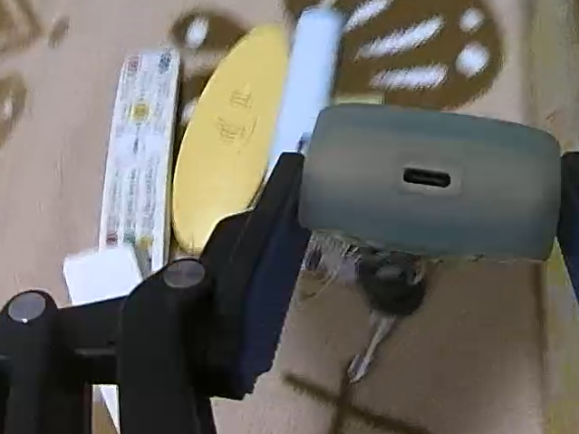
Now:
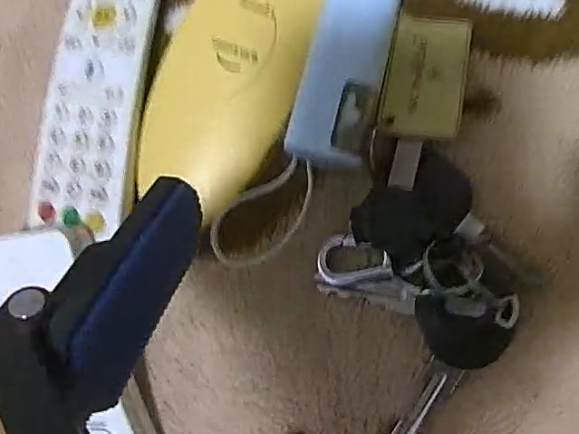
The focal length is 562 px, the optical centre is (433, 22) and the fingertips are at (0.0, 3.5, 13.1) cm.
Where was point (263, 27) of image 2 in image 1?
[246, 112]
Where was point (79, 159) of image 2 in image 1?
[133, 202]
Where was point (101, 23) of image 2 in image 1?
[139, 115]
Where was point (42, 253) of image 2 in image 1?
[114, 264]
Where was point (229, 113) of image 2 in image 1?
[229, 168]
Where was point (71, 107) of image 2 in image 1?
[124, 171]
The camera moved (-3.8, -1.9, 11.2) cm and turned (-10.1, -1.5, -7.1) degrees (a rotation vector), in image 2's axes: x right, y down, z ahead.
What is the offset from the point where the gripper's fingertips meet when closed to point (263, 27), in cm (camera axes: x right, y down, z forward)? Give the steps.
Same point in image 1: (246, 112)
Lens distortion: too large to triangulate
Depth ≈ 20.7 cm
Right of the camera ≈ -6.5 cm
Down from the camera ≈ 0.2 cm
Offset = (right, down, depth) - fingertips = (-6.5, 0.2, 20.7) - (0.0, 3.5, 13.1) = (-6.5, -3.3, 7.6) cm
Between the fingers? no
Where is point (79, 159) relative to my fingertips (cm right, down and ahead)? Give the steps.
Same point in image 1: (133, 202)
Lens distortion: too large to triangulate
Depth ≈ 17.0 cm
Right of the camera ≈ -12.9 cm
Down from the camera ≈ 5.0 cm
Offset = (right, down, depth) - fingertips = (-12.9, 5.0, 17.0) - (0.0, 3.5, 13.1) = (-12.9, 1.5, 3.9) cm
Between the fingers? no
